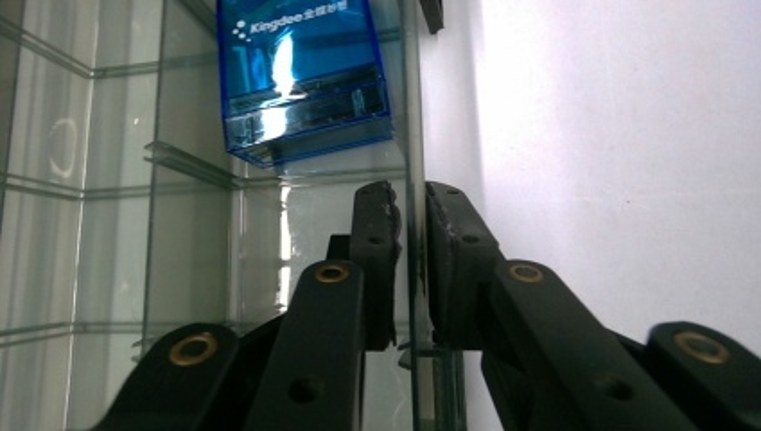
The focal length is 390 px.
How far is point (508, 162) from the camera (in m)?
0.122
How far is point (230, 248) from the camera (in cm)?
13.1
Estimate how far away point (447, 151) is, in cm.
12.6
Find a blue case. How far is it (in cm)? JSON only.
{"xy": [300, 76], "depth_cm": 11.3}
